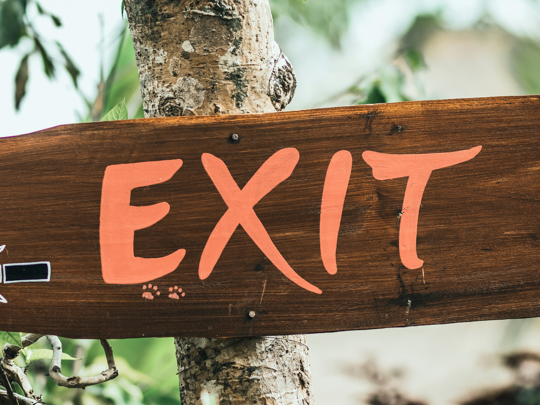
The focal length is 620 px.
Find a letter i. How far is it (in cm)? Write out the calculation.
Pixel: (332, 206)
Opposite edges: (327, 272), (341, 150)
Span in pixels = √((341 - 327)² + (272 - 150)²) = 123 px
Real span ≈ 10.5 cm
Distance from the camera = focal length · real span / span in pixels = 620 · 10.5 / 123 = 52.9 cm
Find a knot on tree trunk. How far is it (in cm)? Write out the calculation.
Pixel: (281, 83)
Opposite edges: (280, 111), (283, 53)
Span in pixels = √((283 - 280)² + (111 - 53)²) = 58 px
Real span ≈ 5.3 cm
Distance from the camera = focal length · real span / span in pixels = 620 · 5.3 / 58 = 56.7 cm
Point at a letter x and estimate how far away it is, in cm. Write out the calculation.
Pixel: (247, 212)
Opposite edges: (209, 275), (268, 158)
Span in pixels = √((268 - 209)² + (275 - 158)²) = 131 px
Real span ≈ 11.1 cm
Distance from the camera = focal length · real span / span in pixels = 620 · 11.1 / 131 = 52.5 cm
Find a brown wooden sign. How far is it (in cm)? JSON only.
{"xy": [259, 219], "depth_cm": 52.5}
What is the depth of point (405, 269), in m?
0.533
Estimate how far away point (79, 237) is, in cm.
52.3
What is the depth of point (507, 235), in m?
0.544
